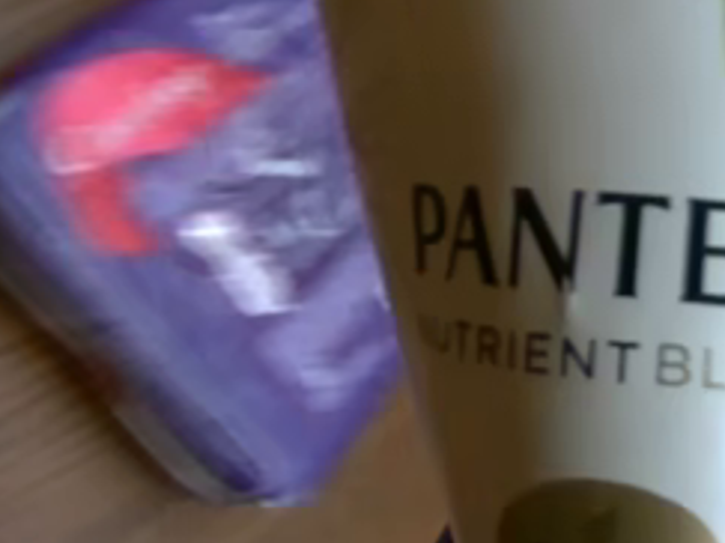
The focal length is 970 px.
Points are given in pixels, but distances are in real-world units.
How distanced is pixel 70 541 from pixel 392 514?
0.104m

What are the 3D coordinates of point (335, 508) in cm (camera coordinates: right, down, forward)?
(-0.7, 7.6, 33.2)

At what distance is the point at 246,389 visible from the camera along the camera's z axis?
25.5 cm

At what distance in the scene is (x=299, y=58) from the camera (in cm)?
26.8

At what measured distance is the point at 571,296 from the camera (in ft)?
0.182

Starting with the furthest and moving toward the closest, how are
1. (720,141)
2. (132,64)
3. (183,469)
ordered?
(183,469) → (132,64) → (720,141)

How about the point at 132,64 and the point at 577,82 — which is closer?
the point at 577,82

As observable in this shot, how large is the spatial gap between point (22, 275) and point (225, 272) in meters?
0.047

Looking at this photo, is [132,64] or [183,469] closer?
[132,64]

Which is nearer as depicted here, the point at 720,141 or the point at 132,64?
the point at 720,141

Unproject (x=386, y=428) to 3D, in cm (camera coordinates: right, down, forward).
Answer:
(1.0, 5.3, 34.5)

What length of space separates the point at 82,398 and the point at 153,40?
102mm

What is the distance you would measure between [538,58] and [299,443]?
0.715 feet

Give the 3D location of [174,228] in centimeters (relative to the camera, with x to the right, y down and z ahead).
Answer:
(-4.2, -1.1, 24.5)

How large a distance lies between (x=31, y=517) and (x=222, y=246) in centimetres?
9.0

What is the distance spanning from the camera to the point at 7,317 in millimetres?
281

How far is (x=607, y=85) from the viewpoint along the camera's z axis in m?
0.053

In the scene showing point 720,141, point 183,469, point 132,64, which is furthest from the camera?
point 183,469

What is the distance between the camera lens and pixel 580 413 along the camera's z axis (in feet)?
0.185

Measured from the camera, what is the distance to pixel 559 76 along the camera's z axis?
0.176ft

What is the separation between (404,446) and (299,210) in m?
0.120

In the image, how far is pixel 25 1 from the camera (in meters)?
0.289

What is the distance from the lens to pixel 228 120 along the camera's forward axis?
10.03 inches
